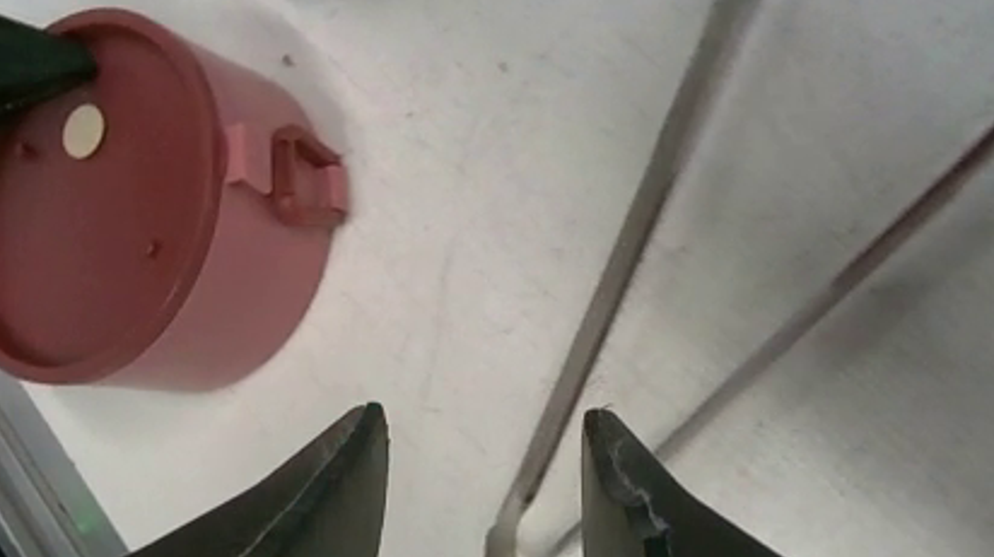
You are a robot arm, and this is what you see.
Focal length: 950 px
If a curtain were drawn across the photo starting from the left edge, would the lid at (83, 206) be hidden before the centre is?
yes
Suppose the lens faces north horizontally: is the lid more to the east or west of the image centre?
west
